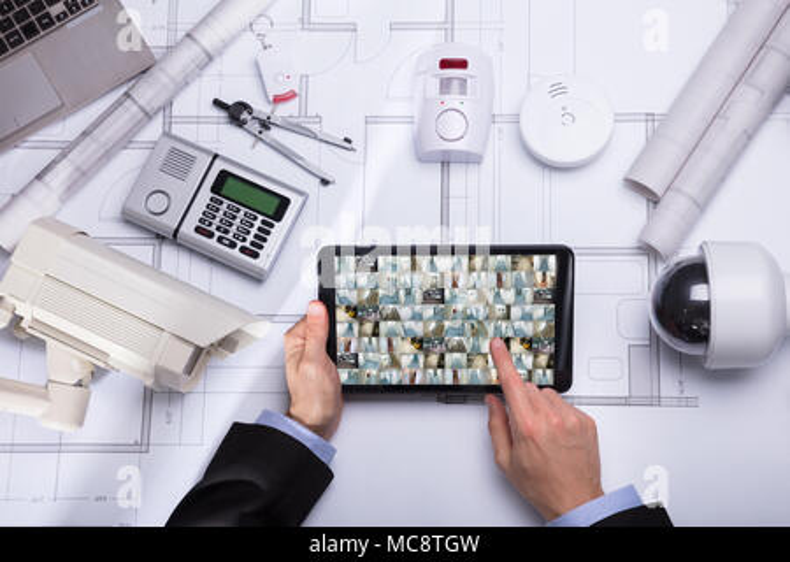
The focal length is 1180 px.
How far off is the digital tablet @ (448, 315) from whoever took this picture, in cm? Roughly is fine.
116cm
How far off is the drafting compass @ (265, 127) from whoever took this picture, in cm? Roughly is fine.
122cm
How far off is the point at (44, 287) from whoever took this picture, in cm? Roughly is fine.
106cm
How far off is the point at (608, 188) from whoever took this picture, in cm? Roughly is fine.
121cm
